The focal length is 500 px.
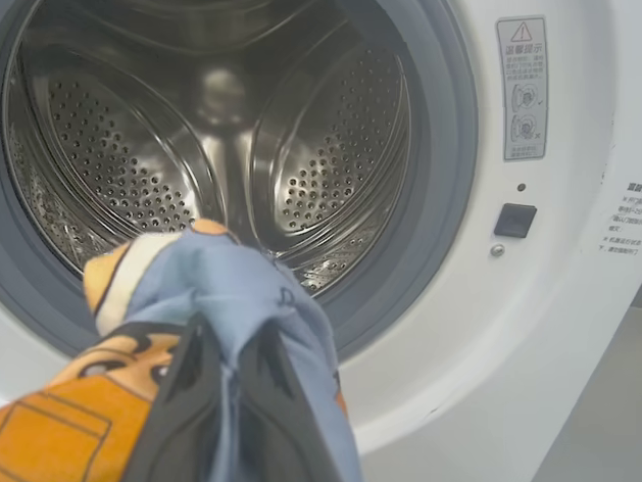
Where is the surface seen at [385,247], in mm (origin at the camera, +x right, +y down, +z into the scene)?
(44, 5, 369)

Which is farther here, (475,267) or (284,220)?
(284,220)

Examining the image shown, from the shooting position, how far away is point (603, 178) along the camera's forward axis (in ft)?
1.06

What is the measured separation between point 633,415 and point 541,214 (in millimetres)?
775

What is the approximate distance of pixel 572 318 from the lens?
0.37 m

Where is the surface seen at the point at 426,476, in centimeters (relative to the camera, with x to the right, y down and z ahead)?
(8.3, 18.9, 42.1)

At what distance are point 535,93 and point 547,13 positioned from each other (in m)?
0.04

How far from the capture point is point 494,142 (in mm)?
320

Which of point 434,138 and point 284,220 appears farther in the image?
point 284,220

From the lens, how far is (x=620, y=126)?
308 millimetres

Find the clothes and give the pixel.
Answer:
[50, 444]

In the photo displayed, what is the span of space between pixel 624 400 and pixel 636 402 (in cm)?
2.2

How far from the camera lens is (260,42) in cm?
53.5

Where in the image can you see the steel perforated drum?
(203,135)

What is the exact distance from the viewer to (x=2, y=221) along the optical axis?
0.991 feet

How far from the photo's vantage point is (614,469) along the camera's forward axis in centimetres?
81.3

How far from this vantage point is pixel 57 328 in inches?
12.62

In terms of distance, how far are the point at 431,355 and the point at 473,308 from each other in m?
0.05
